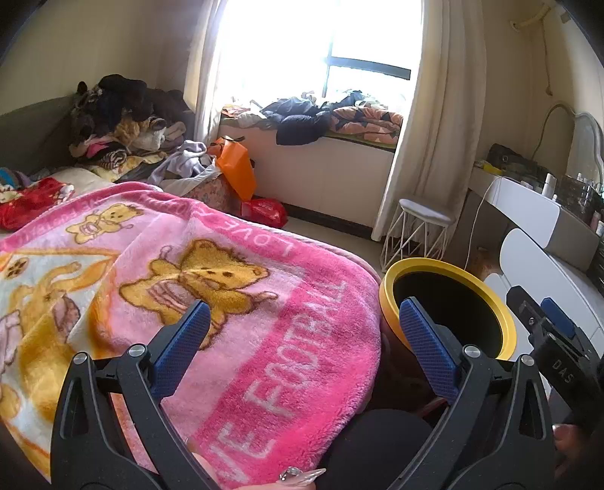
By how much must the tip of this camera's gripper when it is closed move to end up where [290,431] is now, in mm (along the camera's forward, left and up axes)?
(22, 10, -133)

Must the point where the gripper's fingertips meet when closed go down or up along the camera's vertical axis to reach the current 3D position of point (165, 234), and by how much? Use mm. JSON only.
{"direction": "up", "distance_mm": 45}

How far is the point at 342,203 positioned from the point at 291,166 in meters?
0.445

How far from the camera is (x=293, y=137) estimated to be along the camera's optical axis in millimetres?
1469

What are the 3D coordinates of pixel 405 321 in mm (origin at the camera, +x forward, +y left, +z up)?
(101, -51, -40)

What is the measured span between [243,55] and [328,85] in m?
0.933

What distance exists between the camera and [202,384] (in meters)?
0.176

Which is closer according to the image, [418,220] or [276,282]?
[276,282]

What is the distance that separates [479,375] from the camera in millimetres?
48

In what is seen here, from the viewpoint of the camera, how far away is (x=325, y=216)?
5.531 feet

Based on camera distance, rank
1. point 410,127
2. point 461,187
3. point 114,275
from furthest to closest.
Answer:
point 461,187
point 410,127
point 114,275

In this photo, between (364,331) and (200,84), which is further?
(200,84)

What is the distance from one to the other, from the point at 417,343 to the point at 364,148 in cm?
147.6

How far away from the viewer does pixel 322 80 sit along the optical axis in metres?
1.863

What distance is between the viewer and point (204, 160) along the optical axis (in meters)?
1.395

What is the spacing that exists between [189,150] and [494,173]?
1835mm

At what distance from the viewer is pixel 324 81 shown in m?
1.856

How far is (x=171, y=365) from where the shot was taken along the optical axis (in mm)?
66

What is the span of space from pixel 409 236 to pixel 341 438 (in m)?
1.231

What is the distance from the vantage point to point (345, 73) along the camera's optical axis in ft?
5.841

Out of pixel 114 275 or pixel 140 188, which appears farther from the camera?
pixel 140 188

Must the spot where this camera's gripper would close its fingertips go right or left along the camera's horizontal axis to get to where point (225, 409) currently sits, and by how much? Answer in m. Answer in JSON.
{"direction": "left", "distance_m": 0.069}

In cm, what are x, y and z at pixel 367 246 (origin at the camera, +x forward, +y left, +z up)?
(153.5, -44.2, -4.5)

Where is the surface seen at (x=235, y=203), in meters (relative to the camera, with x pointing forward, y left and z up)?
(1.593, 0.474, 0.261)

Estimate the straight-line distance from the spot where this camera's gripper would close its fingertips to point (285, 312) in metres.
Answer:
0.169

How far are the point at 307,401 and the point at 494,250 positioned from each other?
1.427 m

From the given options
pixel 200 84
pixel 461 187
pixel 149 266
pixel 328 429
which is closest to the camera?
pixel 328 429
